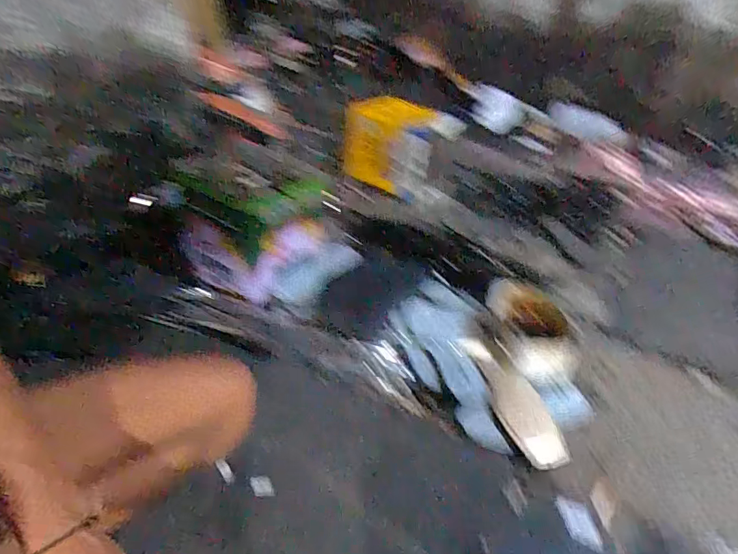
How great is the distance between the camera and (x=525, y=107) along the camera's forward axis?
178.0cm

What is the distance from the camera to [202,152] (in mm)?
820

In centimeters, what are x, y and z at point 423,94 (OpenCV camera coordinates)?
(15.6, -51.6, 132.1)

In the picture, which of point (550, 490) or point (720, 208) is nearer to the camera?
point (550, 490)

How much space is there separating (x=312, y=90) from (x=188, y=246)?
59.2 centimetres

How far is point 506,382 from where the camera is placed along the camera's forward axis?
826 millimetres

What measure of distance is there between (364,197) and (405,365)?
0.659 m

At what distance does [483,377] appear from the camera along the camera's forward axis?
2.749ft

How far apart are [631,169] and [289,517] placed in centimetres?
179.4

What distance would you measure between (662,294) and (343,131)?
1.033 meters

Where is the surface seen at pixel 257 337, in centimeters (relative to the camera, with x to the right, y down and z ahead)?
(-20.5, 11.0, 85.3)

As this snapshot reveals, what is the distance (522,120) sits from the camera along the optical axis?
1825 mm

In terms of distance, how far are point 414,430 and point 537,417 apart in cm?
21.0

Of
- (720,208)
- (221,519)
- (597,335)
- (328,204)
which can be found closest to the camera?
(221,519)

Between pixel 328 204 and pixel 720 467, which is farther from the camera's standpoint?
pixel 328 204

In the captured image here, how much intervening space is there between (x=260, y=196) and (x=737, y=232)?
1547 millimetres

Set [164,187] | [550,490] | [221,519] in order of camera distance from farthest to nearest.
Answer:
1. [164,187]
2. [550,490]
3. [221,519]

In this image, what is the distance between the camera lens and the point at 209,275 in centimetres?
96.4

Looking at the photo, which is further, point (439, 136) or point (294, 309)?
point (439, 136)

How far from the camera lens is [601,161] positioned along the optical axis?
1718 millimetres

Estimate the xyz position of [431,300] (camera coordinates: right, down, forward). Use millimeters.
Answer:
(135, 51, 999)

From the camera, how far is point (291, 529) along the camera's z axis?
587mm

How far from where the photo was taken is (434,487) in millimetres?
664
